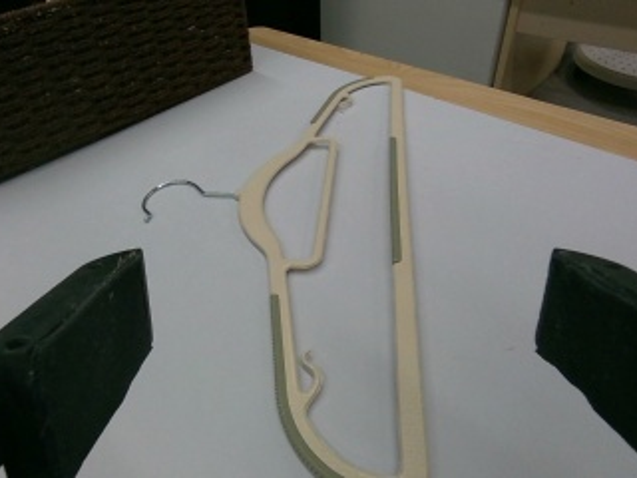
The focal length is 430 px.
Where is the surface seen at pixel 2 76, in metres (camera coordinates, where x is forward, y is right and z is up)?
(0.344, -0.260, 0.134)

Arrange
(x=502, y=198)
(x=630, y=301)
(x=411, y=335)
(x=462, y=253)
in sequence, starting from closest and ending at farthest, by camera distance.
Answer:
(x=630, y=301), (x=411, y=335), (x=462, y=253), (x=502, y=198)

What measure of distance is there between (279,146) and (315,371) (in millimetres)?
230

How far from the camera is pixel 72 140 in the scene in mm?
403

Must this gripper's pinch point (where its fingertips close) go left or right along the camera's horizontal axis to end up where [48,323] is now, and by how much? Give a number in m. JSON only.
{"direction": "left", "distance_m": 0.046}

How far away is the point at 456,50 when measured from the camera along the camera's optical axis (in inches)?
56.69

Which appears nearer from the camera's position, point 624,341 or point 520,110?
point 624,341

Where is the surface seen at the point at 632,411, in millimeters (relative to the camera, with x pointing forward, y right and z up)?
(75, 54, -29)

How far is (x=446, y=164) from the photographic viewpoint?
0.359 m

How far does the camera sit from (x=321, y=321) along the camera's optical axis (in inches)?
9.97

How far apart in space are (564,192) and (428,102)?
0.541ft

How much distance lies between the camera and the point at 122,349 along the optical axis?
8.0 cm

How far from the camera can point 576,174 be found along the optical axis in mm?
338

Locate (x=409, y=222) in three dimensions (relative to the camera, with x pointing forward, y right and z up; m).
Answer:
(0.303, 0.063, 0.012)

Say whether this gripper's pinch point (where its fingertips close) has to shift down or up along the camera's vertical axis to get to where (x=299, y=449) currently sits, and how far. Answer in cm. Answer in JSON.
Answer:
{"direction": "down", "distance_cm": 8.9}

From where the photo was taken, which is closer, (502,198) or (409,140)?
(502,198)

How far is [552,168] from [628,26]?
1135mm

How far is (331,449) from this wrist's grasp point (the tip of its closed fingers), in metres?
0.122

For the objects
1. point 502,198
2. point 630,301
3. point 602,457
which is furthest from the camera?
point 502,198

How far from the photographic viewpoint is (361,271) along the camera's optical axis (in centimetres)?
28.0

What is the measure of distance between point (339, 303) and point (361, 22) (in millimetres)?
1589

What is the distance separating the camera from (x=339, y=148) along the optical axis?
1.266 ft

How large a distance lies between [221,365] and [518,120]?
37.3 cm

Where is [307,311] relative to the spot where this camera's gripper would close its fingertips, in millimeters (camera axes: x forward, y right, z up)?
(146, -12, -35)

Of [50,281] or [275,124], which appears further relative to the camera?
[275,124]

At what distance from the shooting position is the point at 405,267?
0.271 meters

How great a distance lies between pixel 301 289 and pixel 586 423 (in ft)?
0.527
